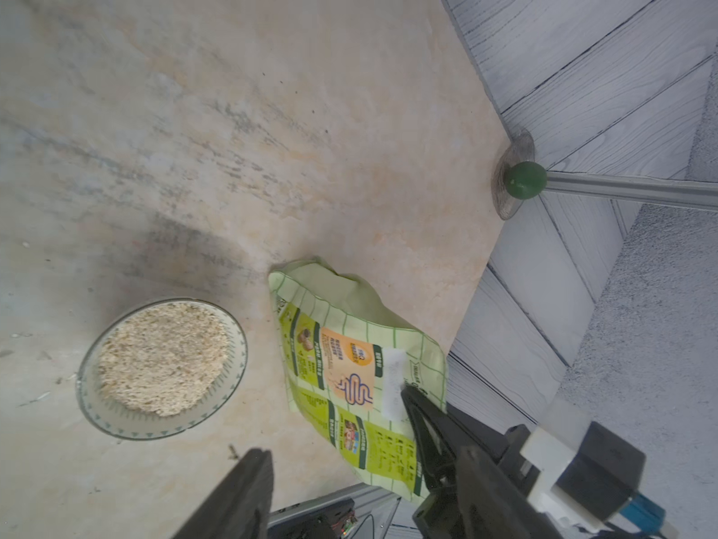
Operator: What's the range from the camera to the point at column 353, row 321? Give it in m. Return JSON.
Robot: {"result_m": 0.245}
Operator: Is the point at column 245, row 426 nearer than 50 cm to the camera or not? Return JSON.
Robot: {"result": true}
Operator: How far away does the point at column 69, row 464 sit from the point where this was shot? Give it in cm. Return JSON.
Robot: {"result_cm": 25.4}
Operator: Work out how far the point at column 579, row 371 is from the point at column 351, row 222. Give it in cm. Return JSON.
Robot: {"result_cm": 56.5}
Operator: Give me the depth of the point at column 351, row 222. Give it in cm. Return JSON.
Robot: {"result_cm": 39.6}
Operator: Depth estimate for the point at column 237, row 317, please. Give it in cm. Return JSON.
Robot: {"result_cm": 32.5}
